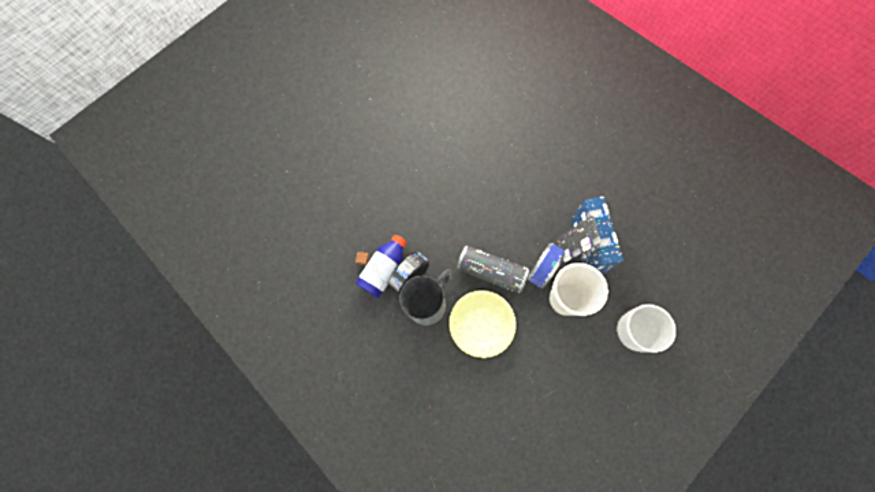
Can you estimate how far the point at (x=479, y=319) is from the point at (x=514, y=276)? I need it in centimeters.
11
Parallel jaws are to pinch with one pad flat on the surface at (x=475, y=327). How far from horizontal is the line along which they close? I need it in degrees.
90
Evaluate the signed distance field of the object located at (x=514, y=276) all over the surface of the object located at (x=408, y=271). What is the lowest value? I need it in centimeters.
6
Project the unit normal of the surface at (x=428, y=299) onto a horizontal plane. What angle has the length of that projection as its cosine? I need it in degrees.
90
